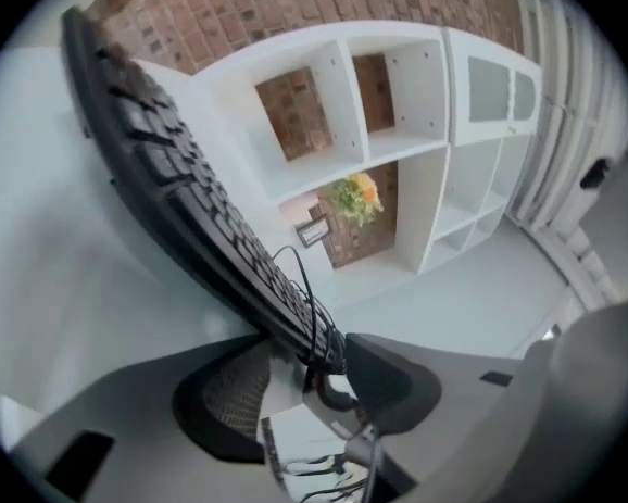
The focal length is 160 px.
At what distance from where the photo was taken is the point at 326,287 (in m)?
0.924

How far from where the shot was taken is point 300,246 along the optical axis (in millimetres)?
634

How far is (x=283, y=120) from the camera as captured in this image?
17.74 inches

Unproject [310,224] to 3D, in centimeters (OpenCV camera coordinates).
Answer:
(-1.6, -11.3, 67.0)

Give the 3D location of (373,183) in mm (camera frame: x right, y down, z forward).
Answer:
(160, -185, 411)

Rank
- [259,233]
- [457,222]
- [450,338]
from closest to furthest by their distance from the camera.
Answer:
[259,233] → [457,222] → [450,338]

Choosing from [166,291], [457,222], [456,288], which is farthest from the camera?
[456,288]

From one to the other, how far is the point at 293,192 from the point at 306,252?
406mm

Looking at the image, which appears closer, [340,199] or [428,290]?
[340,199]

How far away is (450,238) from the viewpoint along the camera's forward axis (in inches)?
32.08

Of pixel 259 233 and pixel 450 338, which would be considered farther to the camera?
pixel 450 338

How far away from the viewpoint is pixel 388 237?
39.73 inches

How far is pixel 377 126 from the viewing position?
516 mm

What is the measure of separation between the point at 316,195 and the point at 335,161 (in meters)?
0.131

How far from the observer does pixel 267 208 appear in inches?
14.02

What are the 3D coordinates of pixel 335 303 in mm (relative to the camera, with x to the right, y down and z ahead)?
(115, 282, 858)

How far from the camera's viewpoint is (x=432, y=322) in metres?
0.736

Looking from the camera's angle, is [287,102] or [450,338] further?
[450,338]

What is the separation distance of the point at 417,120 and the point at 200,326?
0.619 m

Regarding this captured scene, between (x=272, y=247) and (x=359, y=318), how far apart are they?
2.313ft

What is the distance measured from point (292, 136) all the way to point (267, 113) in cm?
11.4

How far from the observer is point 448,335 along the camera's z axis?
695mm

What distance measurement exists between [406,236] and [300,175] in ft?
2.136
